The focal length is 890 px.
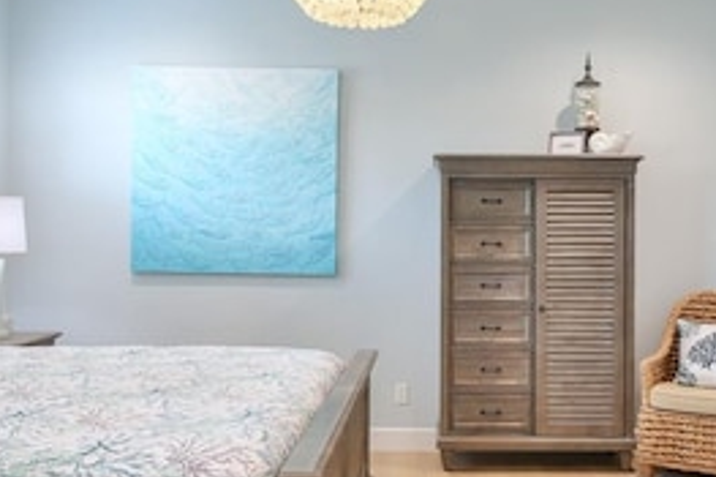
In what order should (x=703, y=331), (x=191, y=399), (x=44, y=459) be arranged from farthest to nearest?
1. (x=703, y=331)
2. (x=191, y=399)
3. (x=44, y=459)

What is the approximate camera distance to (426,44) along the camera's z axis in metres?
4.97

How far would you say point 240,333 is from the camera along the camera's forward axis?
502cm

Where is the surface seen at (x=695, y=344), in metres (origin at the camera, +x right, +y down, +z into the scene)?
(1.71, 0.54, 4.35)

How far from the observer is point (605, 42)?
4.91 metres

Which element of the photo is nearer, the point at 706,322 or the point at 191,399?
the point at 191,399

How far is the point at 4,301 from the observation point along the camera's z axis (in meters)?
4.26

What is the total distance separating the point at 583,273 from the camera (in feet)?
14.7

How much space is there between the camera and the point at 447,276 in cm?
454

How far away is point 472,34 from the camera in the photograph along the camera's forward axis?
4.96m

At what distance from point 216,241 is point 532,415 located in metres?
1.96

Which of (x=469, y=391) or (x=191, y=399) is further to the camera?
(x=469, y=391)

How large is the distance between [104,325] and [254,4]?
1983 millimetres

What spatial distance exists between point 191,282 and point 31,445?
122 inches

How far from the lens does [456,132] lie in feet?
16.3

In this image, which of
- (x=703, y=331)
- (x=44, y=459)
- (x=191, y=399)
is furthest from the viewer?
(x=703, y=331)

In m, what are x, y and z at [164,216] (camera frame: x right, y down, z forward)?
(-1.05, -0.12, 4.99)

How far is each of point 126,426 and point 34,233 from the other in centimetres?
331

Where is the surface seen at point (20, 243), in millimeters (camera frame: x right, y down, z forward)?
(-1530, 27, 4176)

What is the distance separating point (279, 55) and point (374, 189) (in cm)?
91

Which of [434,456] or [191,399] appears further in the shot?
[434,456]

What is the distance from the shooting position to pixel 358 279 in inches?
196

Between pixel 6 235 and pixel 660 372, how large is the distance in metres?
3.23
